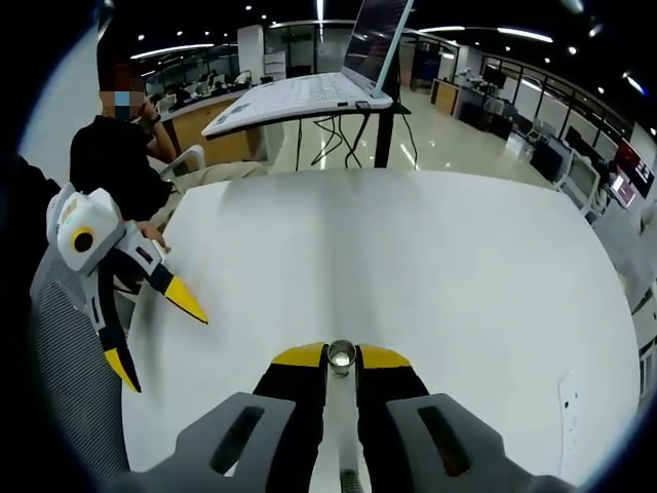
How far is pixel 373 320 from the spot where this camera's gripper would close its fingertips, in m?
0.09

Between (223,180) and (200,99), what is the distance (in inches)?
59.98

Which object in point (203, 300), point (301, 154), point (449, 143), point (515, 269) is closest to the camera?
point (203, 300)

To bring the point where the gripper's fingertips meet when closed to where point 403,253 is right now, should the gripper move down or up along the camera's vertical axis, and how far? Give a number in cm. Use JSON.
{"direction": "up", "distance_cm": 5.8}

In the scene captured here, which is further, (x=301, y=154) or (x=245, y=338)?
(x=301, y=154)

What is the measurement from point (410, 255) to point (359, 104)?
0.20 m

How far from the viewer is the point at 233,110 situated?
0.27 metres

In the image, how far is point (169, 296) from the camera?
0.15 metres

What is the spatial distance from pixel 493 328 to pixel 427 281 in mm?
104

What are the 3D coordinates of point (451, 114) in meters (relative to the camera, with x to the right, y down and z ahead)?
(2.489, -2.979, 3.596)

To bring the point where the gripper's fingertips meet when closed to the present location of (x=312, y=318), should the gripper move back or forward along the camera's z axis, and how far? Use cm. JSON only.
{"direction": "forward", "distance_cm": 8.4}

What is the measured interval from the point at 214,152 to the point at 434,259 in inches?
82.63

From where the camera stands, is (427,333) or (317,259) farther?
(317,259)

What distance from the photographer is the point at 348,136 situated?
2.41 m

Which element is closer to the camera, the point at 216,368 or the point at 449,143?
the point at 216,368

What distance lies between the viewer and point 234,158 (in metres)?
1.73

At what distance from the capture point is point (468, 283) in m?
0.23

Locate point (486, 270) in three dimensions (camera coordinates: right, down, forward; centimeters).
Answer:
(20.3, 2.8, 24.6)

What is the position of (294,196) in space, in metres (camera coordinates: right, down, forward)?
(-0.069, -0.085, 0.332)

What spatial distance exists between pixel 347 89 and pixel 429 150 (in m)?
2.51

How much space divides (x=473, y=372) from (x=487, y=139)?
455.4 centimetres

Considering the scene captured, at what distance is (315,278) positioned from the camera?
0.786 ft

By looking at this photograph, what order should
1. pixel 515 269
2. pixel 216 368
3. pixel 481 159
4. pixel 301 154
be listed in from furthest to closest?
pixel 481 159
pixel 301 154
pixel 515 269
pixel 216 368

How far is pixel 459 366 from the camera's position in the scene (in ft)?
0.57

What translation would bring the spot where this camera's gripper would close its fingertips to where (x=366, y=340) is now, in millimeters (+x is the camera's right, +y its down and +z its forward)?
(24, 25, 70)

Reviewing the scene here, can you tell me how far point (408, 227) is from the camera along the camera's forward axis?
0.958 ft

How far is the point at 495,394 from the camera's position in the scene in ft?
0.48
